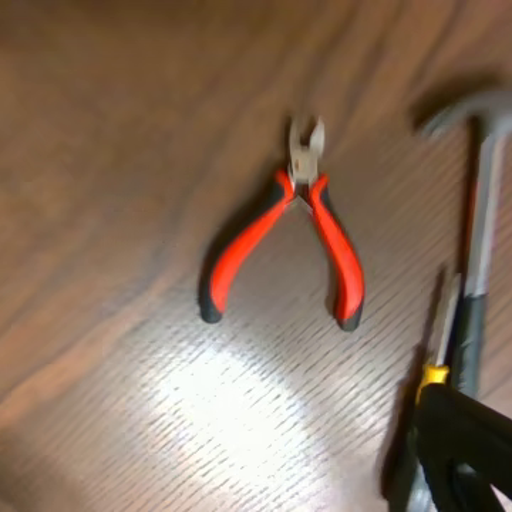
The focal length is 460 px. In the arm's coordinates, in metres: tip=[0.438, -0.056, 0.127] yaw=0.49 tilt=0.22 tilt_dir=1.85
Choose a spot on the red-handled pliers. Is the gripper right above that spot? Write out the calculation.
Red-handled pliers: at (299, 178)
Where the gripper would land: (177, 265)
Offset right in the image ≈ 0.056 m
Offset up in the image ≈ 0.044 m
Image right, in the arm's axes = (cos(yaw), sin(yaw)) = (cos(0.49), sin(0.49)) = (0.882, 0.471)
Image up, in the arm's axes = (-sin(yaw), cos(yaw)) = (-0.471, 0.882)
Move = offset right × image right + offset up × image up = 0.056 × (0.882, 0.471) + 0.044 × (-0.471, 0.882) = (0.029, 0.065) m
New position = tip + move = (0.438, -0.056) + (0.029, 0.065) = (0.467, 0.009) m
Length of the move = √(0.029² + 0.065²) = 0.071 m
Lined up (within 0.02 m)? 0.071 ≥ 0.02, so no
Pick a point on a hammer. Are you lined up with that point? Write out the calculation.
Hammer: at (504, 107)
Where the gripper would land: (177, 265)
Offset right in the image ≈ 0.150 m
Offset up in the image ≈ 0.077 m
Image right, in the arm's axes = (cos(yaw), sin(yaw)) = (cos(0.49), sin(0.49)) = (0.882, 0.471)
Image up, in the arm's axes = (-sin(yaw), cos(yaw)) = (-0.471, 0.882)
Move = offset right × image right + offset up × image up = 0.150 × (0.882, 0.471) + 0.077 × (-0.471, 0.882) = (0.096, 0.139) m
New position = tip + move = (0.438, -0.056) + (0.096, 0.139) = (0.534, 0.083) m
Length of the move = √(0.096² + 0.139²) = 0.169 m
Lined up (within 0.02 m)? 0.169 ≥ 0.02, so no
